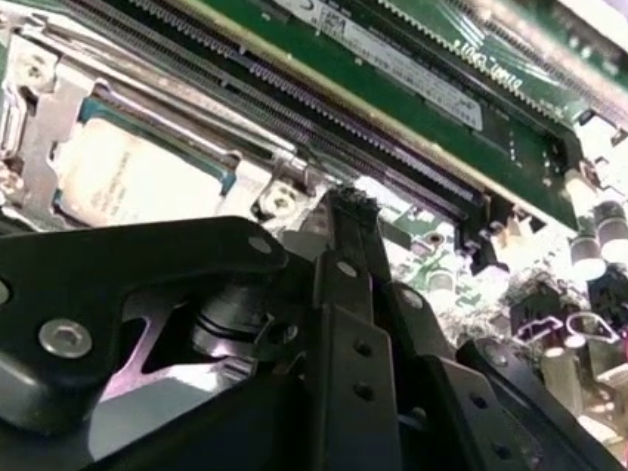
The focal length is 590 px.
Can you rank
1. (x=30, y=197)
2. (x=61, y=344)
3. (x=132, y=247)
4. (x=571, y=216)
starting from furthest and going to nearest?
1. (x=30, y=197)
2. (x=571, y=216)
3. (x=132, y=247)
4. (x=61, y=344)

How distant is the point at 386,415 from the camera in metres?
0.077

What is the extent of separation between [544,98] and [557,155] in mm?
13

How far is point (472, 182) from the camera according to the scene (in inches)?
5.72

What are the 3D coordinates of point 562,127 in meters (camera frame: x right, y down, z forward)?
(0.057, -0.025, 0.137)

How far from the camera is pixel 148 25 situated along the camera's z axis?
0.130m

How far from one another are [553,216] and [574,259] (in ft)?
0.169

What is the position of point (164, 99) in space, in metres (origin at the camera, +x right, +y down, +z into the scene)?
(-0.037, -0.034, 0.145)

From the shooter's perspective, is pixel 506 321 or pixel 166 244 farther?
pixel 506 321

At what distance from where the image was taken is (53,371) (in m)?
0.065

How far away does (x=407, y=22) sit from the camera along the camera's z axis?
124 millimetres

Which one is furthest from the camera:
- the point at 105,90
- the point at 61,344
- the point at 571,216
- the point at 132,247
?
the point at 105,90

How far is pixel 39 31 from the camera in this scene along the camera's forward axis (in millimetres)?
135

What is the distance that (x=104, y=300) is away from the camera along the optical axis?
0.262 ft

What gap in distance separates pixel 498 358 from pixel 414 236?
5.9cm

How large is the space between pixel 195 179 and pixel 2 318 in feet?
0.301

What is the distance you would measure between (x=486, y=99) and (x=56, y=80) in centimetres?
10.1

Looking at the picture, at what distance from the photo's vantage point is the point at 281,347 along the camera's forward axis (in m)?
0.104

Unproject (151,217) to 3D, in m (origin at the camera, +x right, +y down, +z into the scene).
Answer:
(-0.048, -0.005, 0.170)

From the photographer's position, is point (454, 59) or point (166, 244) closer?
point (166, 244)

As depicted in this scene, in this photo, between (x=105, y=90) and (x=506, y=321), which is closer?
(x=105, y=90)

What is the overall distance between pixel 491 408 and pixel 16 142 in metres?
0.140

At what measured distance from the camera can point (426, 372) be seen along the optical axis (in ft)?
0.317
